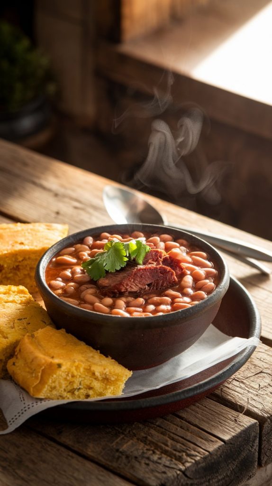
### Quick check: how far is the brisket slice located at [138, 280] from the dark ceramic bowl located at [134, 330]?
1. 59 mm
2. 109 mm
1

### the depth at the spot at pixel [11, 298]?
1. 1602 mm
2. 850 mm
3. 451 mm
2

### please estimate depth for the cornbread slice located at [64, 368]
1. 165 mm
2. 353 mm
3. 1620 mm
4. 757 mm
4

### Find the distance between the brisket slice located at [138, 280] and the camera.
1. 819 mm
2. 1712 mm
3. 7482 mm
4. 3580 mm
1

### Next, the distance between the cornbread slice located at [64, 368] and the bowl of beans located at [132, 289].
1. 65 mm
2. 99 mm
2

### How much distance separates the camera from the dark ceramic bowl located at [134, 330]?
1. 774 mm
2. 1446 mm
1

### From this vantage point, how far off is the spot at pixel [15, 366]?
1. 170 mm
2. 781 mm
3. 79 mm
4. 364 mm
2

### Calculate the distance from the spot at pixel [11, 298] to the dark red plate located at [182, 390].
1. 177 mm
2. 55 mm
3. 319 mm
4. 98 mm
1

